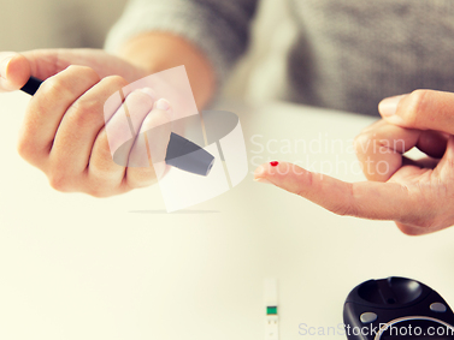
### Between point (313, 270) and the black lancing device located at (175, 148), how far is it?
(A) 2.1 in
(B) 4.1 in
(B) 4.1 in

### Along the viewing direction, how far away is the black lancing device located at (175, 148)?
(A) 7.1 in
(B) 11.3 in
(B) 11.3 in

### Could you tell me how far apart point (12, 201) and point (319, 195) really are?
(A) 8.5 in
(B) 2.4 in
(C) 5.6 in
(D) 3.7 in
(A) 8.5 in

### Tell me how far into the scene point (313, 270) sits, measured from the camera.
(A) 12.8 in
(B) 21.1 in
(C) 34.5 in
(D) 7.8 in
(A) 12.8 in

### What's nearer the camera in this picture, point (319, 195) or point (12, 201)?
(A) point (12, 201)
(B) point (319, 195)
(B) point (319, 195)

